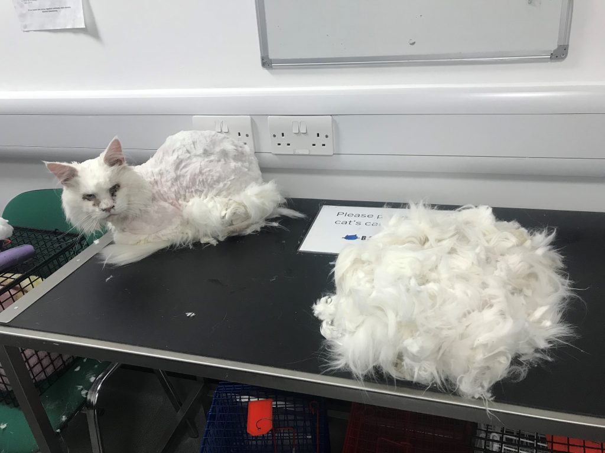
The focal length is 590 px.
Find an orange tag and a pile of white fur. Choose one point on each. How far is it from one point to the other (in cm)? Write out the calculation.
Orange tag: at (260, 417), depth ≈ 103.5 cm
Pile of white fur: at (446, 301), depth ≈ 83.9 cm
Gap in the image plane ≈ 36.0 cm
Depth gap = 103.5 - 83.9 = 19.6 cm
Distance = √(gap in the image plane² + depth gap²) = √(36.0² + 19.6²) = 41.0 cm
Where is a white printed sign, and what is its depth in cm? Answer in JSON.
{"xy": [344, 227], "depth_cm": 116.5}
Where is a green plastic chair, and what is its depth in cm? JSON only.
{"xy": [40, 212], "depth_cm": 143.0}
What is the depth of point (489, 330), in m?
0.80
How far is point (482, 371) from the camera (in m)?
0.79
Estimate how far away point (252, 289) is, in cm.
99.8
